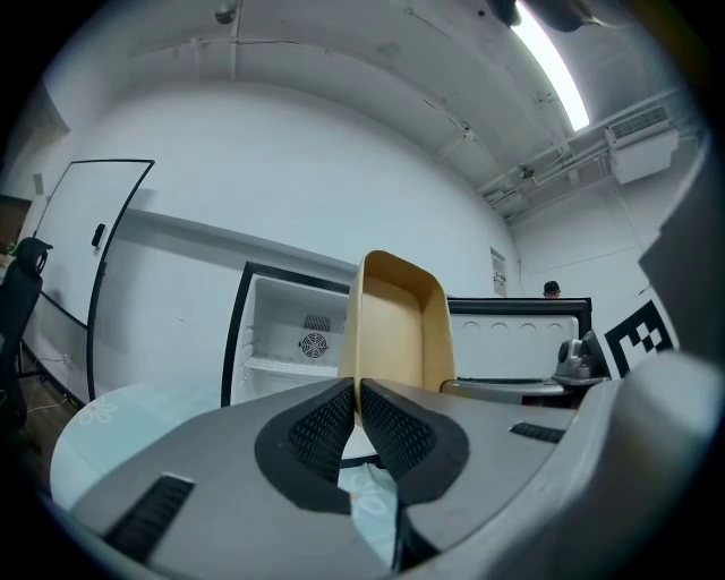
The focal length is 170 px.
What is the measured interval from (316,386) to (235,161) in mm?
1268

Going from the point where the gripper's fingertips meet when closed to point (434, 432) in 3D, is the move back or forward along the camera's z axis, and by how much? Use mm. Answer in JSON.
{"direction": "back", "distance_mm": 61}

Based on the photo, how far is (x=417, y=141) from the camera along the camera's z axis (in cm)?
145.4

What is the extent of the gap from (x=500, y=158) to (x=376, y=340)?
258.9 cm

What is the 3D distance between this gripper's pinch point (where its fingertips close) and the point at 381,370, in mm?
44

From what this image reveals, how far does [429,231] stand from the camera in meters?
1.267

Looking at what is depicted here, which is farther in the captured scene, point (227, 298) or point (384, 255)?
point (227, 298)

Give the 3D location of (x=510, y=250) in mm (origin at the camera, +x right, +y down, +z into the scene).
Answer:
(2166, -580, 2021)

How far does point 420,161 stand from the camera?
4.681ft

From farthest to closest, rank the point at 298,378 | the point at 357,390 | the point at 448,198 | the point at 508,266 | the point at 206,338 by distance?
1. the point at 508,266
2. the point at 448,198
3. the point at 206,338
4. the point at 298,378
5. the point at 357,390

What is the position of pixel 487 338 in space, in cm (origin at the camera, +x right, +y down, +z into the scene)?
(25.9, 9.9, 30.2)

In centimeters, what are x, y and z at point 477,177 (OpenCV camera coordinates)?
(145.1, -143.2, 169.0)

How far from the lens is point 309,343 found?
0.528 metres

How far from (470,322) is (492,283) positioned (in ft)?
5.643

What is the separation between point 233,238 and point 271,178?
1.325 feet

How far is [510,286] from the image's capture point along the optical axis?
6.037 feet

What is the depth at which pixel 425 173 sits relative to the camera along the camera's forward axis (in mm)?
1408

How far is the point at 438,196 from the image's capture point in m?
1.423

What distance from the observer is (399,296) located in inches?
7.50

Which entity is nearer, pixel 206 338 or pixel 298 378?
pixel 298 378

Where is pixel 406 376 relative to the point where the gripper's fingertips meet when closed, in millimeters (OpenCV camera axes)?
(34, 31, 44)

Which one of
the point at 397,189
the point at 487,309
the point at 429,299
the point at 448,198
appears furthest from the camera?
the point at 448,198

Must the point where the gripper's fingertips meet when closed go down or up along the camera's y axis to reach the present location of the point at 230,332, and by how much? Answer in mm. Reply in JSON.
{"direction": "down", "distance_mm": 31}

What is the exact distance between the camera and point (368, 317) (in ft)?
0.532

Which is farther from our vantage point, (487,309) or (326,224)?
(326,224)

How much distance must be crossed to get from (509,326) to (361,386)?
1.142 ft

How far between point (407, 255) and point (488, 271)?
1.158 m
